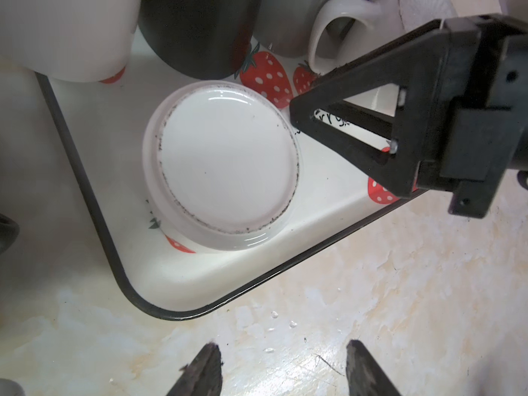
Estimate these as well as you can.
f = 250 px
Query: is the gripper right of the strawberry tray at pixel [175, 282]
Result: Yes.
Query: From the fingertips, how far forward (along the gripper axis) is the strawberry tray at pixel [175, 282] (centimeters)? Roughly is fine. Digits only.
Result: 8
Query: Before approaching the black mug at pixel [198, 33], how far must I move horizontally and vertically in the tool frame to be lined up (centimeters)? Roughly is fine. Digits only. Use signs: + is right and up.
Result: -5, 11
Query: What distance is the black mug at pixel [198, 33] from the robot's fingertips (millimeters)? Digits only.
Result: 187
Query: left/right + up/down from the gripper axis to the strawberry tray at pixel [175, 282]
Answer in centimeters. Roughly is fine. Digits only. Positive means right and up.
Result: -7, -3
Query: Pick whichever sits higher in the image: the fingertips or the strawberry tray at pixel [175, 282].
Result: The strawberry tray at pixel [175, 282].
